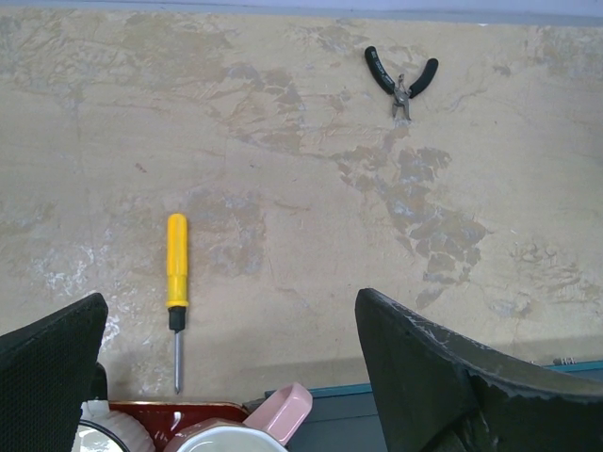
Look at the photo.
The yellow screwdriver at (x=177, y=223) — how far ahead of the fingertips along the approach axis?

158 mm

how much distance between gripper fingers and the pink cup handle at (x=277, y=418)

123 mm

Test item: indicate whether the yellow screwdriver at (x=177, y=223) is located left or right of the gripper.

Left

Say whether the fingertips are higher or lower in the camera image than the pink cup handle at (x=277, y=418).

Higher

